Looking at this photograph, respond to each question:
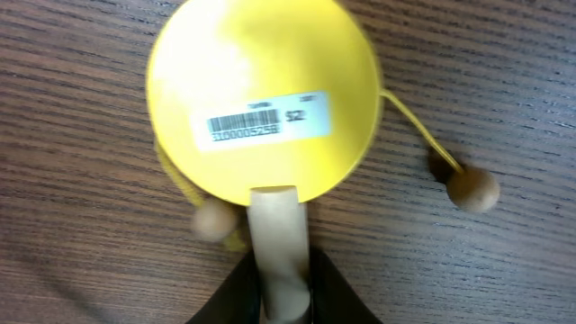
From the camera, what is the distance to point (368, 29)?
0.214 ft

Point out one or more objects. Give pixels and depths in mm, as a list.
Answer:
- white barcode sticker (264,121): 67 mm
- yellow drum (261,54): 61 mm

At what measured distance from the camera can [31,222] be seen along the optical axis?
91 mm

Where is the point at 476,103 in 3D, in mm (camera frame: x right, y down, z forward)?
(47, -15, 73)

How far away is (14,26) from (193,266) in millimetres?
79

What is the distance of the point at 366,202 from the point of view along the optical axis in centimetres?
8.6

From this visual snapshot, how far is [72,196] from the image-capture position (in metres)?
0.086

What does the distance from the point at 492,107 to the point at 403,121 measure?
0.022 m

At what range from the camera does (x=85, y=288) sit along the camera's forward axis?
0.103m

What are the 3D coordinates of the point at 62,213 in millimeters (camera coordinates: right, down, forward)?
(-70, 16, 89)

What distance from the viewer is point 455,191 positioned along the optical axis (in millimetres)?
79

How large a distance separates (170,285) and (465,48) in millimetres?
114

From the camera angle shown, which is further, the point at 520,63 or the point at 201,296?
the point at 201,296

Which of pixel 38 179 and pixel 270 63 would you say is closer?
pixel 270 63

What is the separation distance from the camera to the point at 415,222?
8.9 centimetres

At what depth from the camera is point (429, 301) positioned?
105 mm

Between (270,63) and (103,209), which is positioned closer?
(270,63)

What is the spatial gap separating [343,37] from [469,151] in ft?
0.156
